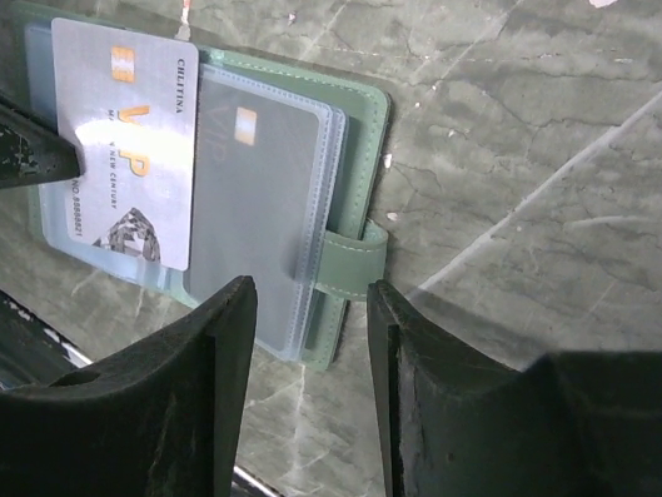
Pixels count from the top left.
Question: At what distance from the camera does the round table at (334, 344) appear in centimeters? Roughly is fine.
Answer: not in the image

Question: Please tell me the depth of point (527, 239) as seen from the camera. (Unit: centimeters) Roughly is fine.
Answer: around 14 centimetres

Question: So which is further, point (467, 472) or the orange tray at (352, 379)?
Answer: can't see any orange tray

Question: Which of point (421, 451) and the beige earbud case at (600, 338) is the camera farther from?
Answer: can't see any beige earbud case

